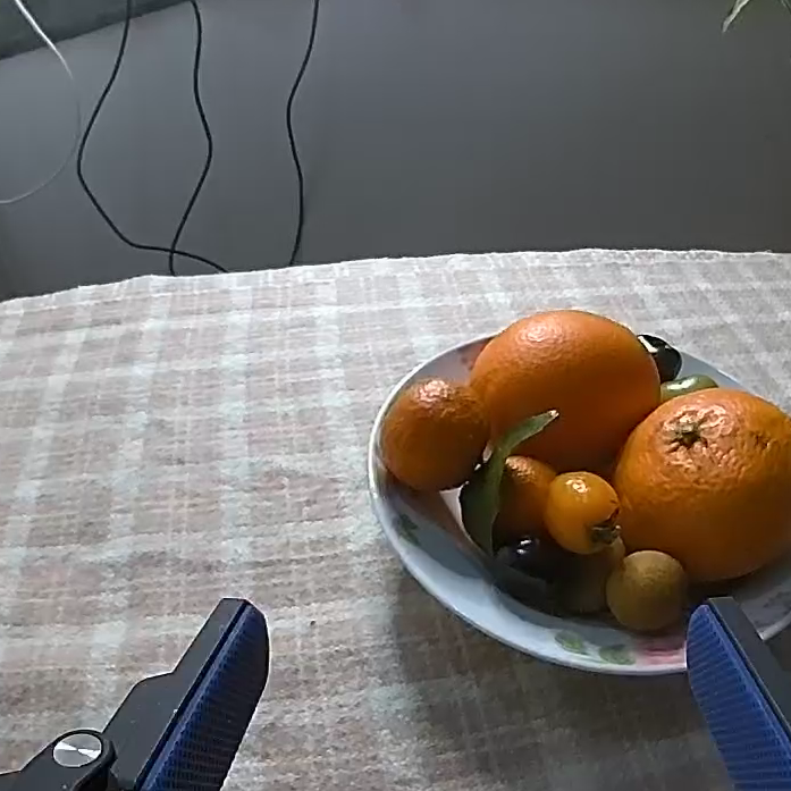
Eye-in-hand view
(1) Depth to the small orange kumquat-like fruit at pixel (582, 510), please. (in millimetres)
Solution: Roughly 208 mm.
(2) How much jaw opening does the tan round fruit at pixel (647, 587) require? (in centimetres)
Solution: Roughly 2.6 cm.
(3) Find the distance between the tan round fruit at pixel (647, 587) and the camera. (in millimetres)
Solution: Roughly 207 mm.
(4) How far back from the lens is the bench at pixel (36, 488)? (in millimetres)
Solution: Roughly 260 mm.
